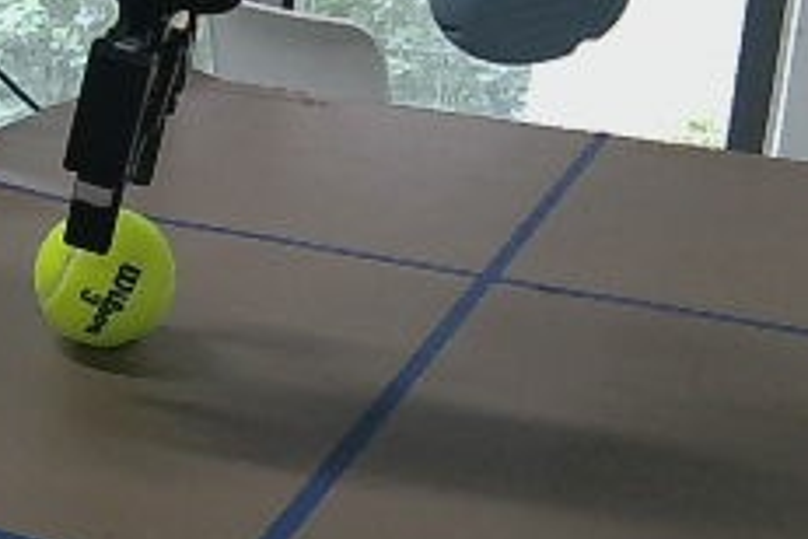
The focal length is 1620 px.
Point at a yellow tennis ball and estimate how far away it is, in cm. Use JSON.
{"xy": [110, 299], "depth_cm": 76.1}
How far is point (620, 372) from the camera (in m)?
0.791
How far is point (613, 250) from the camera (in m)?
0.977
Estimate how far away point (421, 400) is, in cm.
74.4
